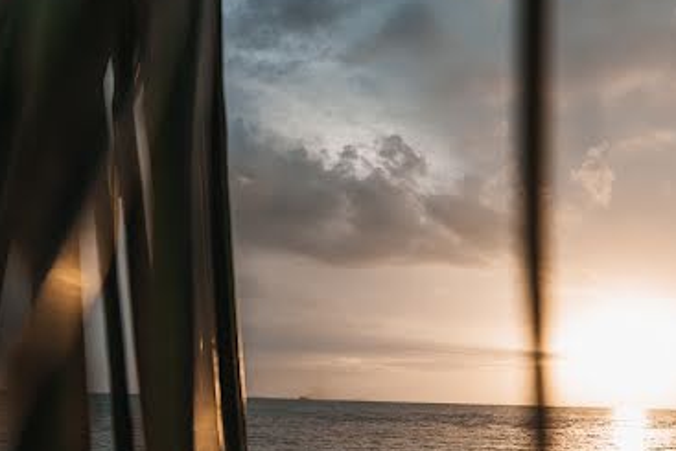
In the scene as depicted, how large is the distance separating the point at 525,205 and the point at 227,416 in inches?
8.2

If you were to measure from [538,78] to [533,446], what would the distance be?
0.18m

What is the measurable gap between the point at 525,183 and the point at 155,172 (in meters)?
0.17

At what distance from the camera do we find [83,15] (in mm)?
394

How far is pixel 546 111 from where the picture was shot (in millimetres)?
447

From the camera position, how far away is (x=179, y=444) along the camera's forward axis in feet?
1.19

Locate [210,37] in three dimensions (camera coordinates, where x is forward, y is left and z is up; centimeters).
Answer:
(43, 5, 8)

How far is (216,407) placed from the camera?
43cm

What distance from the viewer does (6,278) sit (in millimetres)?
364

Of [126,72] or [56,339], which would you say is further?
[126,72]

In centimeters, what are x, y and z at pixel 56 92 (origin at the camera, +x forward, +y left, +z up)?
(38, 11, 5)

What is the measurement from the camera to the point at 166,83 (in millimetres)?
387

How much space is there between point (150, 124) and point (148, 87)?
0.05ft

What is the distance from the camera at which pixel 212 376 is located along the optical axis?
0.41m

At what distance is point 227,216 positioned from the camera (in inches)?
19.4

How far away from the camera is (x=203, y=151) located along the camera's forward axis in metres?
0.42

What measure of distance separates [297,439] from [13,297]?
223 feet

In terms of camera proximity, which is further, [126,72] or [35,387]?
[126,72]

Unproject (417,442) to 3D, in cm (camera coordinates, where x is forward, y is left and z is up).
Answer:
(6785, -576, -1563)

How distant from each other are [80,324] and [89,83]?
0.09m
